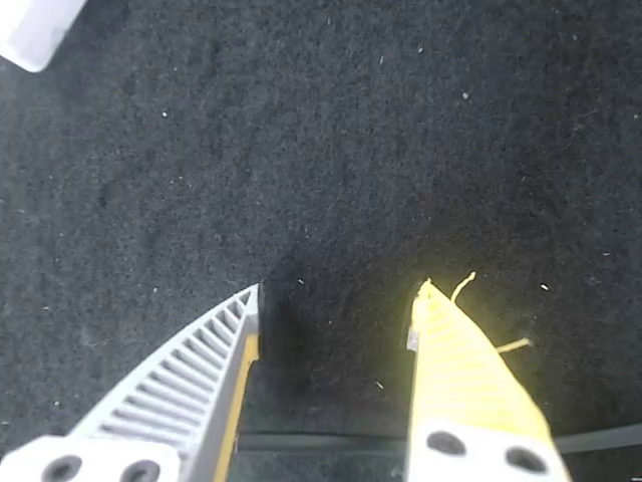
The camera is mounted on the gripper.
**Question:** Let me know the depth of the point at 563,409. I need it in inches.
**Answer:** It's about 4.8 in away.

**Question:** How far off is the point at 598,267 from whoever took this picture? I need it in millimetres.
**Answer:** Approximately 123 mm.

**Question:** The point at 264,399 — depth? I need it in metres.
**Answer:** The camera is 0.126 m from the point at 264,399.

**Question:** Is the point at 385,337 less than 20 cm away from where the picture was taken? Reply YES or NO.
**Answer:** YES

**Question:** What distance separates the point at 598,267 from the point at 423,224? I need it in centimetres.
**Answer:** Around 4.7 cm.

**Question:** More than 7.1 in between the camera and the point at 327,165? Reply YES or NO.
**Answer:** NO

